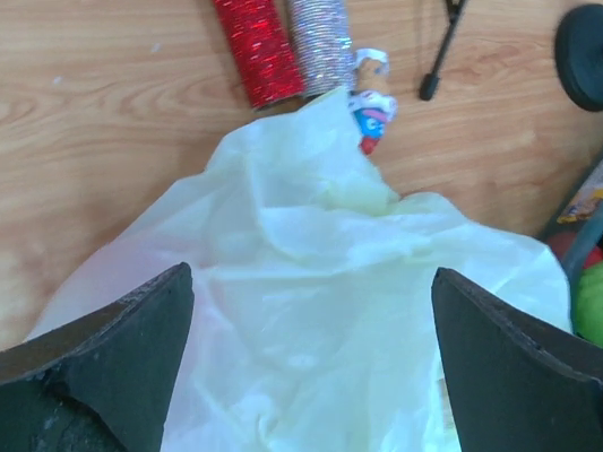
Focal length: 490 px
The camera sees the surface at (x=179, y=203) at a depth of 29.3 cm.
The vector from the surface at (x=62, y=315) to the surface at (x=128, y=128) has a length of 12.6 cm.
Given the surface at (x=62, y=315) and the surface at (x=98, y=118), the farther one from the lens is the surface at (x=98, y=118).
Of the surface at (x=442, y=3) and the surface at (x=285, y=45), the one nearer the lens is the surface at (x=285, y=45).
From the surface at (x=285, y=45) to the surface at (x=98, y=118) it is 13.0 cm.
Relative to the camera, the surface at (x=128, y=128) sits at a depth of 31.8 cm.
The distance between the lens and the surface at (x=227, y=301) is 25.7 cm.
